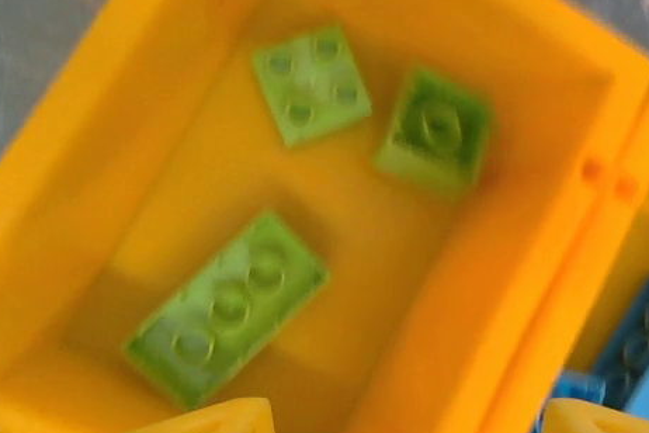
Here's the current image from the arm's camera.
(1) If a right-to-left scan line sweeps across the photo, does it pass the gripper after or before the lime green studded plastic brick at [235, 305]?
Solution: before
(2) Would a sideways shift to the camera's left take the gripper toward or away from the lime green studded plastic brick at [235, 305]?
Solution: toward
